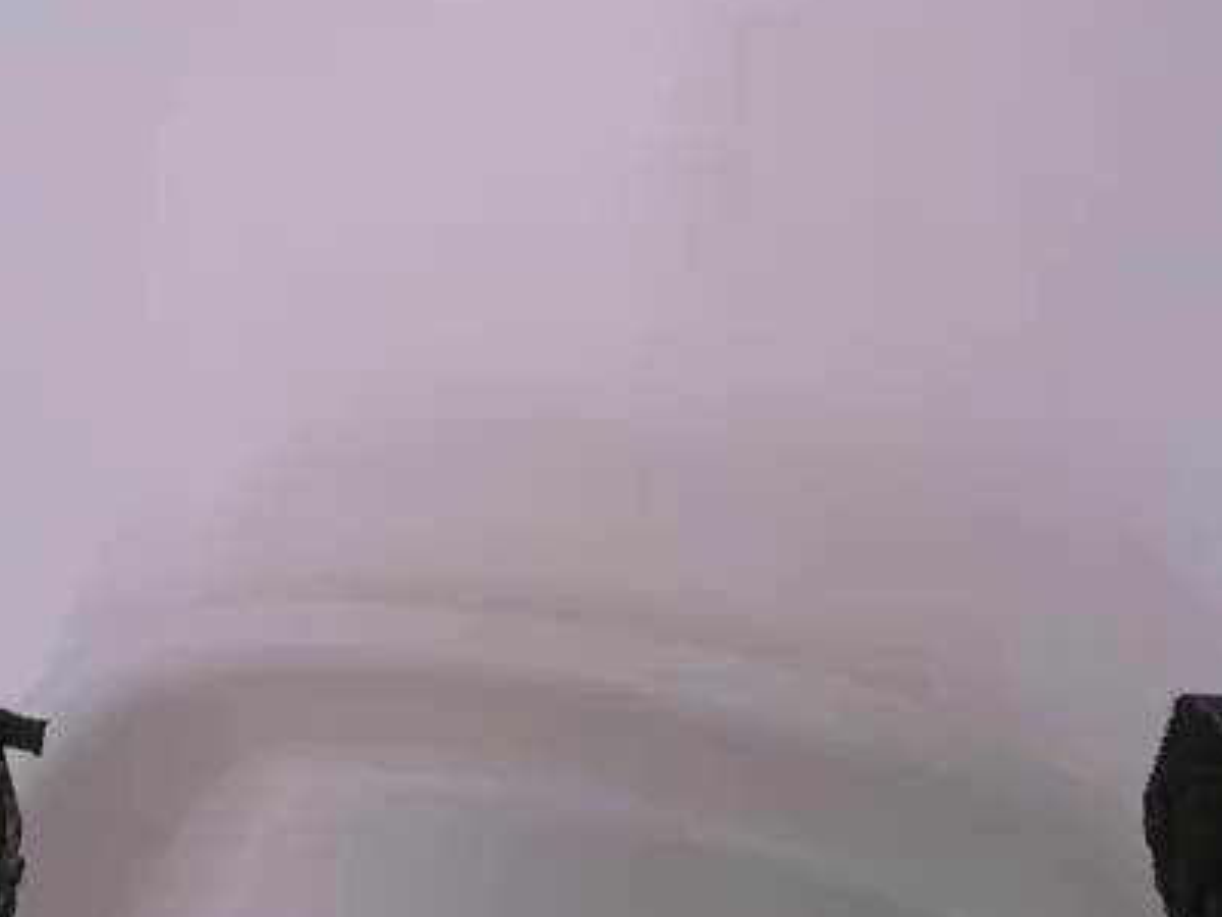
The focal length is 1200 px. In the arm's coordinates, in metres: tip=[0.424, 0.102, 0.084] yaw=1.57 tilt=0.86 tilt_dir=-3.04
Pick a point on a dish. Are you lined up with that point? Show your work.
Dish: at (612, 842)
Spot straight below the gripper: (681, 813)
Gap right in the image ≈ -0.012 m
Gap up in the image ≈ -0.004 m
Image right, in the arm's axes = (cos(yaw), sin(yaw)) = (cos(1.57), sin(1.57)) = (0.001, 1.000)
Image up, in the arm's axes = (-sin(yaw), cos(yaw)) = (-1.000, 0.001)
Move = gap right × image right + gap up × image up = -0.012 × (0.001, 1.000) + (-0.004) × (-1.000, 0.001) = (0.004, -0.012) m
Goal = tip + move = (0.424, 0.102) + (0.004, -0.012) = (0.428, 0.090) m
Distance to move = √(0.004² + (-0.012)²) = 0.013 m
Lined up (within 0.02 m)? 0.013 < 0.02, so yes
